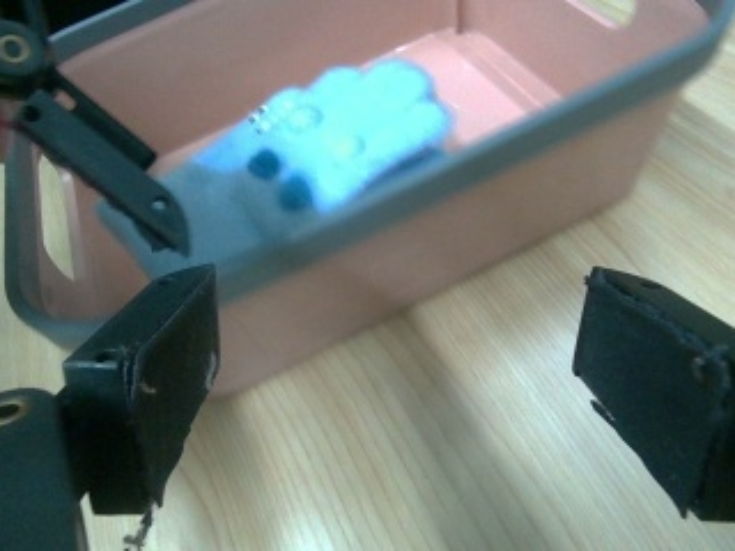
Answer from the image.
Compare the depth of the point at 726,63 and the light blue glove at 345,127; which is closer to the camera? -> light blue glove at 345,127
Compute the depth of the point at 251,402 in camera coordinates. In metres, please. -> 0.216
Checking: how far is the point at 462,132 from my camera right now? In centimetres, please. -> 27.7
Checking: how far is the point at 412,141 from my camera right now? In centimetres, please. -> 18.3
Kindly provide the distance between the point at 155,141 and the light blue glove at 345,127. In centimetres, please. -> 15.8
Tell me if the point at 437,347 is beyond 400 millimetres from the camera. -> No.
